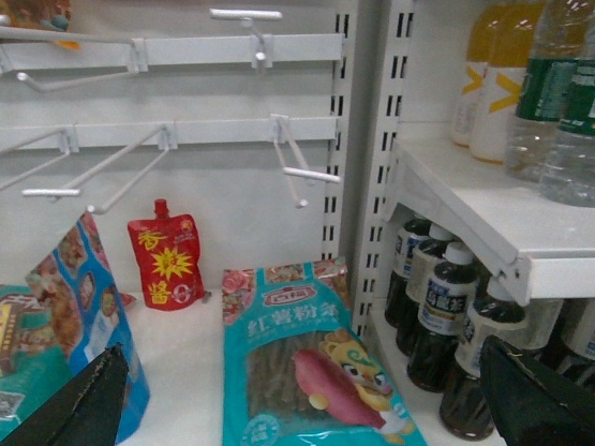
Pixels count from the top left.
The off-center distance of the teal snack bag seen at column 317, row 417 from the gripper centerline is 0.050 meters to the right.
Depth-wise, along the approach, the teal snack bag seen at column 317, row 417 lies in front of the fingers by 0.221 meters.
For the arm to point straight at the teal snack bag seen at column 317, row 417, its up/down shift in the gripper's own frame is 0.280 meters down.
